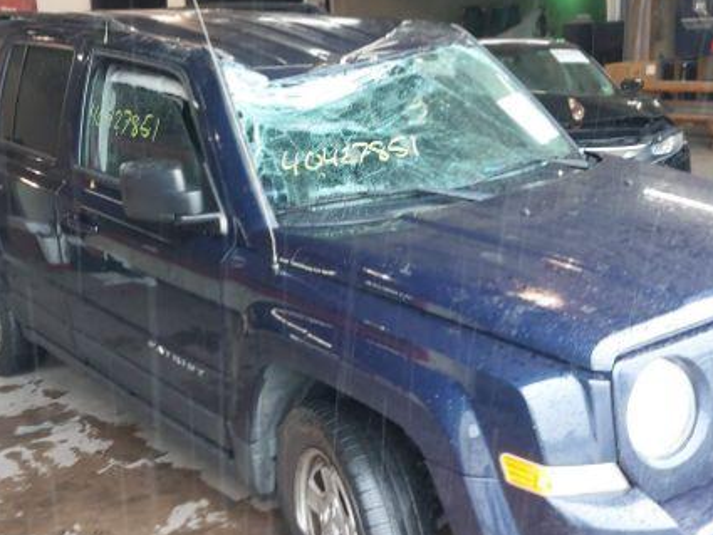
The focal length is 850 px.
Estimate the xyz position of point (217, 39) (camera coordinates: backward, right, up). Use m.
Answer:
(-3.10, -0.51, 0.84)

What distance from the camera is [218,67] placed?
9.32 ft

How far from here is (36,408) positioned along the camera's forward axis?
4.38m

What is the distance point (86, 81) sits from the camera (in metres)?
3.39

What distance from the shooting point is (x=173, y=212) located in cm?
261

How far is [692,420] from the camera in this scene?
2035mm

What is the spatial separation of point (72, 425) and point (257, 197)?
6.94 feet

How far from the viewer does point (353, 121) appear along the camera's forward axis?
297 centimetres

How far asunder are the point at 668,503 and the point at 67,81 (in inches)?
111

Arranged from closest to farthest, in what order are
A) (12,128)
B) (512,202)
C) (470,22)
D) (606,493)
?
(606,493)
(512,202)
(12,128)
(470,22)

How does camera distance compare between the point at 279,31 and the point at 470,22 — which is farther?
the point at 470,22

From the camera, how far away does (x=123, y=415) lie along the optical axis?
4.25 meters

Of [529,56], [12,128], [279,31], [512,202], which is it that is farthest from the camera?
[529,56]

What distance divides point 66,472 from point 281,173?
1.85m

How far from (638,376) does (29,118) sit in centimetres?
302

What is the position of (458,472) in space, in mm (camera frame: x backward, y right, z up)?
(-1980, 239, -479)

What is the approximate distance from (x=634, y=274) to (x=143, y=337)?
1.88 metres

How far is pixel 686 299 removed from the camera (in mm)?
2054

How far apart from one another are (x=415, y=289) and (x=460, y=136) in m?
1.14

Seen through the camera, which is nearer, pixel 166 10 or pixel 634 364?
pixel 634 364

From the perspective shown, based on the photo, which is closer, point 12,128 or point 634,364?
point 634,364

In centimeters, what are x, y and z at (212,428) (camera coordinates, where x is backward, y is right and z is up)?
(-295, -51, -56)

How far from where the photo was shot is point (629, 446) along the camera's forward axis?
193cm
